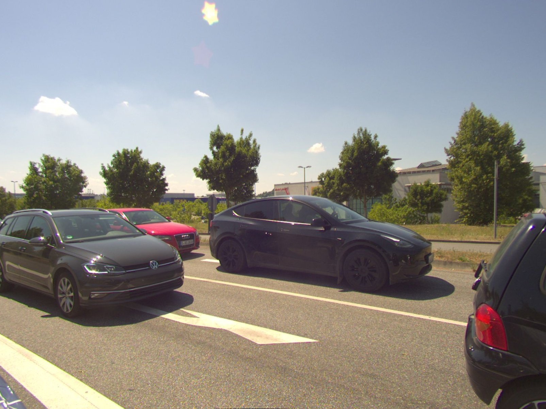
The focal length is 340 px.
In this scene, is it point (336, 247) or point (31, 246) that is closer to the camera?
point (31, 246)

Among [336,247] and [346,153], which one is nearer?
[336,247]

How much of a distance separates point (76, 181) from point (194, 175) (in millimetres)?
22079

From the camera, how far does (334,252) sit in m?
5.84

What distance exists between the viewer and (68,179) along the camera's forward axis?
130 feet

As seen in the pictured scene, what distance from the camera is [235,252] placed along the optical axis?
722 cm

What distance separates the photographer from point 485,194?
25738mm

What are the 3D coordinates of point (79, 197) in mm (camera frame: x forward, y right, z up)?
(40241, -23502, 768)

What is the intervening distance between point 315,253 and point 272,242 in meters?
0.90

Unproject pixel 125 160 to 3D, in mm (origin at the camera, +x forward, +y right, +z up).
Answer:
(36587, -16241, 4745)

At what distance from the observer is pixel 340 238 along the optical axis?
5.87 meters

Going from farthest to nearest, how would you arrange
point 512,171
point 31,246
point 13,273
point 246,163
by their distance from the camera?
1. point 246,163
2. point 512,171
3. point 13,273
4. point 31,246

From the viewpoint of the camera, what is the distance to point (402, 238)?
5.56m

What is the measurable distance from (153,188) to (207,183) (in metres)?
10.3

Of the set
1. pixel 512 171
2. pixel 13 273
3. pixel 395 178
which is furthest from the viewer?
pixel 395 178

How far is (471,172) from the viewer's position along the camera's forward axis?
921 inches

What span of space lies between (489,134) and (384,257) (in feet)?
75.1

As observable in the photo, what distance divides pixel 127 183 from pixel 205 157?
1417 cm

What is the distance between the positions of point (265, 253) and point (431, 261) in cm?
295

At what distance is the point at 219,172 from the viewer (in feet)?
90.9

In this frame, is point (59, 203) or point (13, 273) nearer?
point (13, 273)

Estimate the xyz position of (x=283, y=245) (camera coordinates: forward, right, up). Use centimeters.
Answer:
(643, 20, -74)

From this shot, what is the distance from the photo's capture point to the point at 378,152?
28.9 metres
